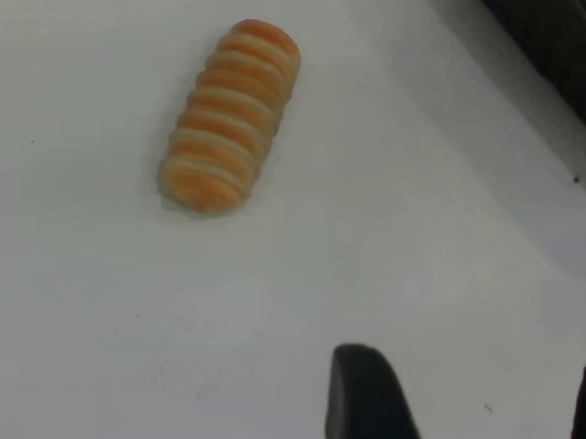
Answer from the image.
Longest visible extent of the bread? Tell me briefly.
I'd guess 5.6in.
Does a 5in opening suffice to grasp the bread across its width? Write 1 for yes and 0 for no.
1
How far off is the bread from whoever took this picture? Tell me briefly.
It's 19.8in away.
